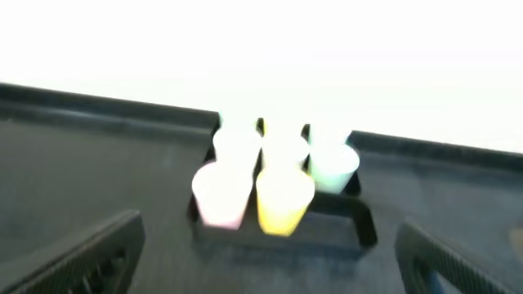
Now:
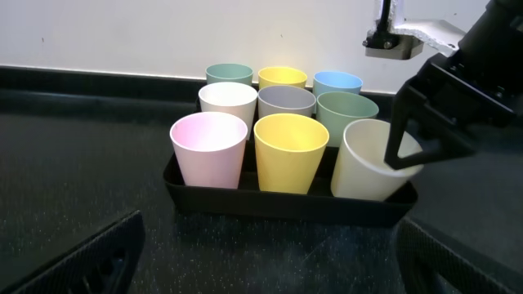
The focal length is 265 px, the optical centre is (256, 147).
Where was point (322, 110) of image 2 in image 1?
[313, 161]
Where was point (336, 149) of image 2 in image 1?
[322, 193]
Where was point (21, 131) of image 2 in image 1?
[65, 154]
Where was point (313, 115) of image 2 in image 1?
[305, 163]
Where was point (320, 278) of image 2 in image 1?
out of view
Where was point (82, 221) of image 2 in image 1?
hidden
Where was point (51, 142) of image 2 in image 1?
[91, 166]
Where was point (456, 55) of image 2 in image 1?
moved
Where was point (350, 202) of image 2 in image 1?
[326, 244]
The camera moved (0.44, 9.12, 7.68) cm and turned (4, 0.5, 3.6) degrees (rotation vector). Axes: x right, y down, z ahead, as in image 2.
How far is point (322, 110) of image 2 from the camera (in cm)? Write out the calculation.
In image 1: (313, 161)
Lens distortion: small
Without the rotation = (313, 161) rotated by (-4, -0.5, -3.6) degrees = (312, 176)
Shift in y = 176 − 110 = 66 px
Pixels from centre = 176 − 147 = 29 px
Depth = (focal length × move down − pixels from centre × move ahead) ÷ shift = (265 × 9.12 − 29 × 7.68) ÷ 66 = (2416.8 − 222.72) ÷ 66 = 2194.08 ÷ 66 = 33.2 cm
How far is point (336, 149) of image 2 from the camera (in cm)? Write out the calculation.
In image 1: (322, 193)
Lens distortion: small
Without the rotation = (322, 193) rotated by (-4, -0.5, -3.6) degrees = (324, 208)
Shift in y = 208 − 149 = 59 px
Pixels from centre = 208 − 147 = 61 px
Depth = (focal length × move down − pixels from centre × move ahead) ÷ shift = (265 × 9.12 − 61 × 7.68) ÷ 59 = (2416.8 − 468.48) ÷ 59 = 1948.32 ÷ 59 = 33.0 cm
